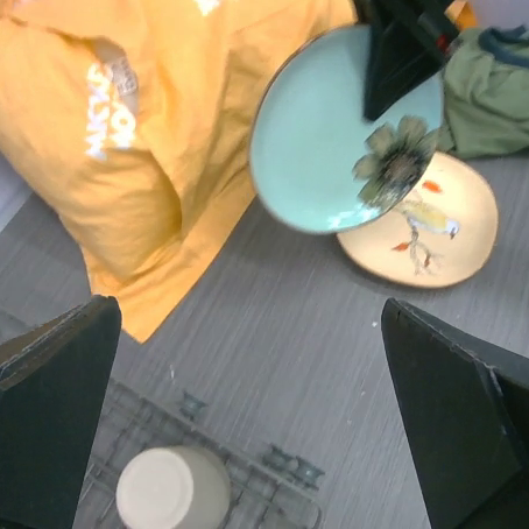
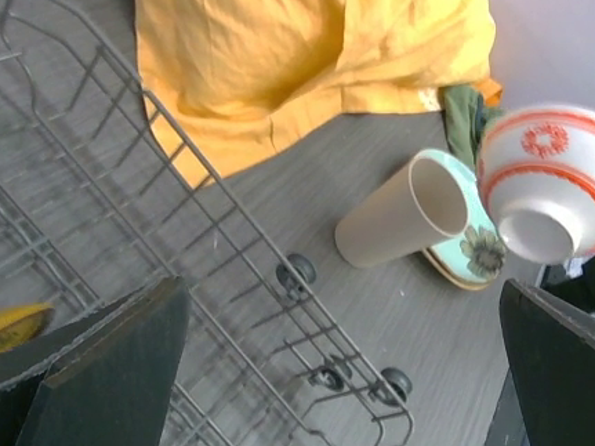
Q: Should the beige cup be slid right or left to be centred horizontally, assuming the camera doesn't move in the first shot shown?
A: right
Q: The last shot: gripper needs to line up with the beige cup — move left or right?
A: right
